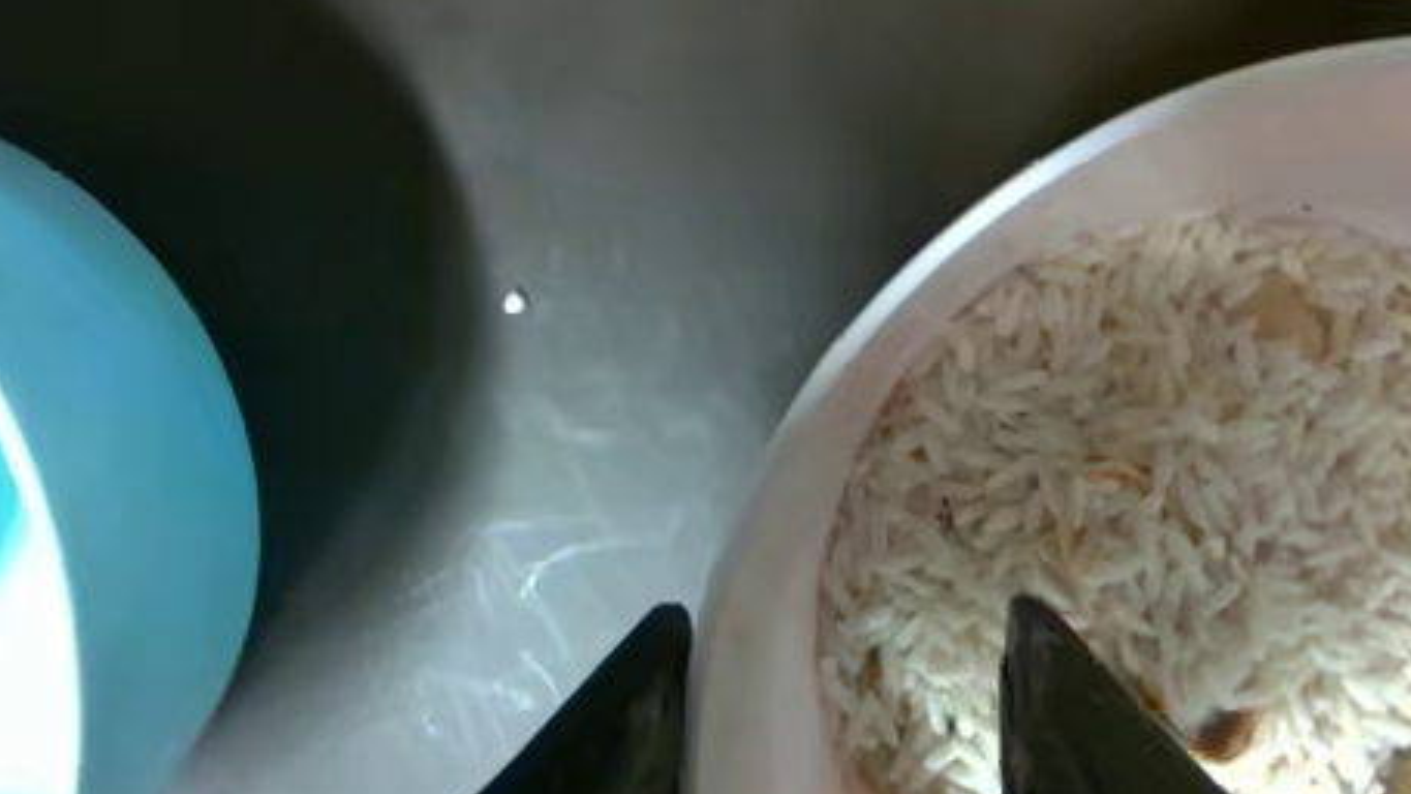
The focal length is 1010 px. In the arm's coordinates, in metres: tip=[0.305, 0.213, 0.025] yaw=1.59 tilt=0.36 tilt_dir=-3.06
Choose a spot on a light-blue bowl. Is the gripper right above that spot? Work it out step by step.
Light-blue bowl: at (23, 321)
Where the gripper would land: (834, 631)
Offset right in the picture ≈ -0.070 m
Offset up in the picture ≈ 0.035 m
Picture right, in the arm's axes = (cos(yaw), sin(yaw)) = (cos(1.59), sin(1.59)) = (-0.019, 1.000)
Picture up, in the arm's axes = (-sin(yaw), cos(yaw)) = (-1.000, -0.019)
Move = offset right × picture right + offset up × picture up = -0.070 × (-0.019, 1.000) + 0.035 × (-1.000, -0.019) = (-0.034, -0.071) m
New position = tip + move = (0.305, 0.213) + (-0.034, -0.071) = (0.271, 0.142) m
Length of the move = √((-0.034)² + (-0.071)²) = 0.079 m
Lined up (within 0.02 m)? 0.079 ≥ 0.02, so no
